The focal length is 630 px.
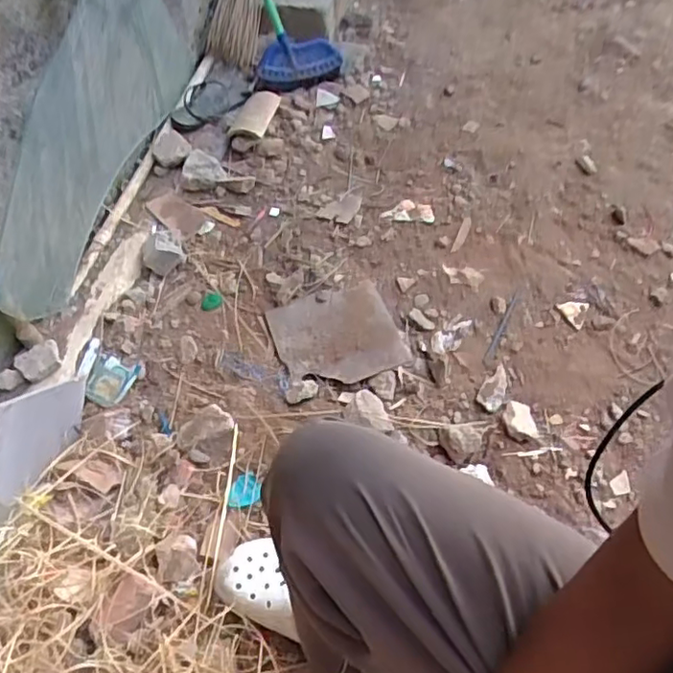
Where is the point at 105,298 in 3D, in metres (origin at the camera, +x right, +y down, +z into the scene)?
(-0.429, -0.071, 1.164)

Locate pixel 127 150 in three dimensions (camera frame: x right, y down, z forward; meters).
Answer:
(-0.445, -0.394, 1.329)

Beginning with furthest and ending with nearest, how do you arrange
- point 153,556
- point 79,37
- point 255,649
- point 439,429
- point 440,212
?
point 440,212, point 79,37, point 439,429, point 153,556, point 255,649

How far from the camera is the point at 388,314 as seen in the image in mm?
1140

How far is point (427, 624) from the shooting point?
0.46 m

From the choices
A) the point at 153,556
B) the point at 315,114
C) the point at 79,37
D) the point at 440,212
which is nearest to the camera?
the point at 153,556

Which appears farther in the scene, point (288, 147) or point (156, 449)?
point (288, 147)

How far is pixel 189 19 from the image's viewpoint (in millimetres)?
1645

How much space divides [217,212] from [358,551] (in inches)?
39.16

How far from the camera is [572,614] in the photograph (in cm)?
40.8

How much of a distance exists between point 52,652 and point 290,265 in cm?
74.3

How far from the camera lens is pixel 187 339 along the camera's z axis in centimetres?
113.5

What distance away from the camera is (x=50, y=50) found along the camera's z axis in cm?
107.1

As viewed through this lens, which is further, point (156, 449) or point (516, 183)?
point (516, 183)

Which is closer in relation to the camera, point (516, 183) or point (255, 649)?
point (255, 649)

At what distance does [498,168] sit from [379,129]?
0.31m

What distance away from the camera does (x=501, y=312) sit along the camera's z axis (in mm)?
1155

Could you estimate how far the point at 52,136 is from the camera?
1104mm

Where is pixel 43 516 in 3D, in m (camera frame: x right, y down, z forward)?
(-0.411, 0.252, 0.877)

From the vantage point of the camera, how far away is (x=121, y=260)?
1203 millimetres

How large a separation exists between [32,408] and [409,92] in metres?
1.21

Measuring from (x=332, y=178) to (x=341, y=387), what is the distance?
0.57 metres

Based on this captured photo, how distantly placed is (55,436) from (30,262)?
1.033ft
